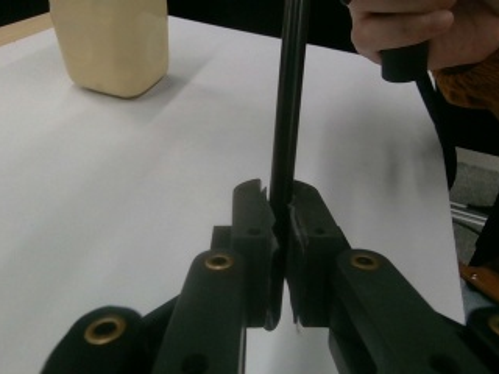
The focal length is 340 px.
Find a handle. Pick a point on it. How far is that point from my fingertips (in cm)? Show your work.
Where the fingertips would meet: pixel (269, 209), depth ≈ 11.4 cm
Handle: pixel (404, 59), depth ≈ 17.8 cm
Forward = object depth − fingertip depth = 17.8 − 11.4 = 6.4 cm
Right of the fingertips ≈ 7.7 cm
Down from the fingertips ≈ -7.5 cm
Total distance = √(forward² + right² + down²) = √(6.4² + 7.7² + (-7.5)²) = 12.5 cm
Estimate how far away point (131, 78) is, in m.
0.313
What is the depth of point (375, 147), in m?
0.311
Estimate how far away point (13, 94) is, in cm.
31.9
